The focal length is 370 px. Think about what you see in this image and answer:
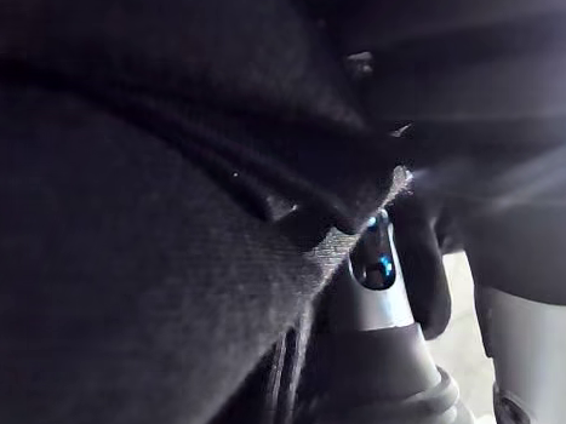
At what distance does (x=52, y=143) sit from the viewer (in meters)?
0.06

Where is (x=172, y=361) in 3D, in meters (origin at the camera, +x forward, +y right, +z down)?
(0.062, -0.019, 0.025)

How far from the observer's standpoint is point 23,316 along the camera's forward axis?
0.05 meters

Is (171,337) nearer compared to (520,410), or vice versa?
(171,337)

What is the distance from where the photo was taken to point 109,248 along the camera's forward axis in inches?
2.20

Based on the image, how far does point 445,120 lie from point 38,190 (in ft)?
0.26

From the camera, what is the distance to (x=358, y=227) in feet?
0.25

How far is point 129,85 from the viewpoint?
0.06m

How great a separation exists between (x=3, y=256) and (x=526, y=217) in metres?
0.14

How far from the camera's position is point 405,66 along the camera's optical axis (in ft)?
0.26

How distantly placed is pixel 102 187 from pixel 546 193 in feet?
0.37

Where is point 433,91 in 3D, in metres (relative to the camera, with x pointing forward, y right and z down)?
(0.080, 0.032, -0.026)

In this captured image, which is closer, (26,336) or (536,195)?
(26,336)

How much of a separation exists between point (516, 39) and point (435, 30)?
0.01 metres

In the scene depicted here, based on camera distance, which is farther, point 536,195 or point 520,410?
point 520,410

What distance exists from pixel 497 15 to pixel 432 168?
3.6 cm

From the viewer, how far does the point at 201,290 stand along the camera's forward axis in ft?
0.20

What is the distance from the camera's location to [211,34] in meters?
0.06

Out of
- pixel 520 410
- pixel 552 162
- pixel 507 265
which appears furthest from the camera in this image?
pixel 520 410

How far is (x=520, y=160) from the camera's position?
9.3cm

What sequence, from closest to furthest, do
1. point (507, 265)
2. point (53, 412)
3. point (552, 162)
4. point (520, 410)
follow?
1. point (53, 412)
2. point (552, 162)
3. point (507, 265)
4. point (520, 410)

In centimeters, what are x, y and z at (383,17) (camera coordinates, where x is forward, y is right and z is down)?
(7.5, 2.0, -4.0)
